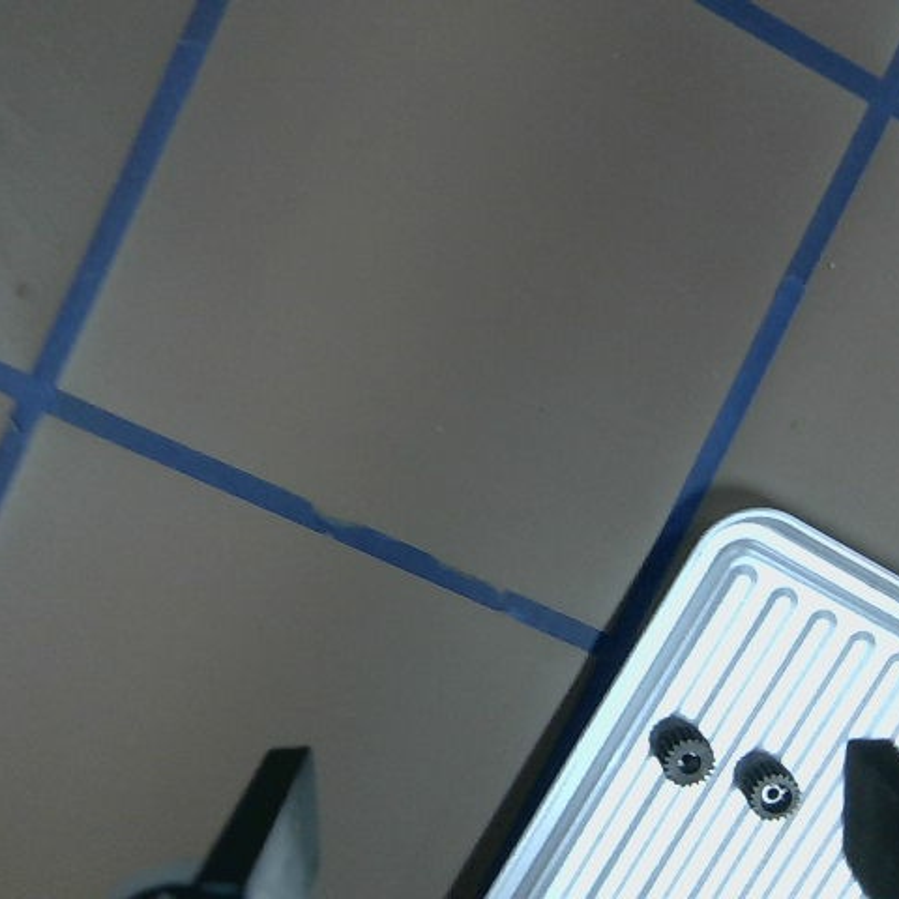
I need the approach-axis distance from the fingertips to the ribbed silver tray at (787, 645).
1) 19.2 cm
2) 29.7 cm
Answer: 1
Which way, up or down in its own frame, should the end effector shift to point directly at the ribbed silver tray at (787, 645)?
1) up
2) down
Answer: 2
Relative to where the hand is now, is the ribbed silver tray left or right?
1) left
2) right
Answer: 2
